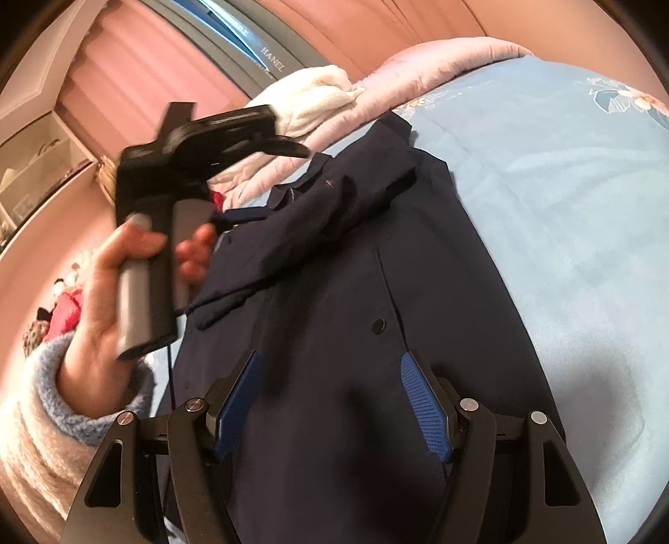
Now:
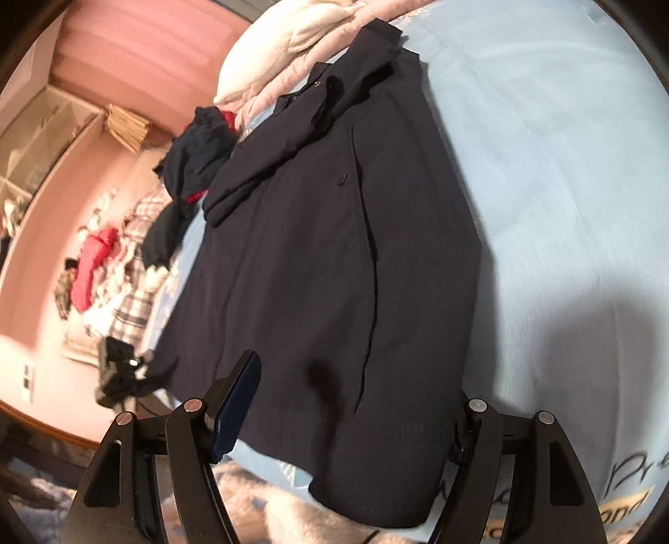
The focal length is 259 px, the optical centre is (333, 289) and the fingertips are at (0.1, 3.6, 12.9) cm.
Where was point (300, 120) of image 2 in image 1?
[305, 224]
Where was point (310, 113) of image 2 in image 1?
[318, 218]
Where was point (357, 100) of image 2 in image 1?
[378, 210]
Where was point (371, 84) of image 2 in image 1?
[394, 194]
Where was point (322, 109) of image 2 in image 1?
[331, 213]
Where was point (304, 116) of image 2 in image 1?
[311, 220]
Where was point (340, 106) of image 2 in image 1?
[355, 213]
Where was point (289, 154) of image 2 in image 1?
[294, 264]
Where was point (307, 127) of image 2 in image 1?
[315, 234]
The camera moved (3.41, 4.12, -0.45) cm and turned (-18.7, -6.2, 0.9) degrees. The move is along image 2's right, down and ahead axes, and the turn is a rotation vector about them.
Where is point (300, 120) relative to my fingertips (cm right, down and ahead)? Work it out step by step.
Match in image 1: (305, 224)
Lens distortion: too large to triangulate
Depth ~ 24.5 cm
Right of the camera ~ -3.7 cm
Down from the camera ~ -18.9 cm
From the fingertips = (right, down, depth) - fingertips = (-3.7, -18.9, 24.5) - (0.1, 3.6, 12.9) = (-3.8, -22.5, 11.6) cm
Would closing now pinch that exact spot? no
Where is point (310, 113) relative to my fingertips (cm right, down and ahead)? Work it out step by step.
Match in image 1: (318, 218)
Lens distortion: too large to triangulate
Depth ~ 23.4 cm
Right of the camera ~ -2.5 cm
Down from the camera ~ -19.0 cm
From the fingertips = (right, down, depth) - fingertips = (-2.5, -19.0, 23.4) - (0.1, 3.6, 12.9) = (-2.6, -22.6, 10.5) cm
Would closing now pinch that exact spot? no
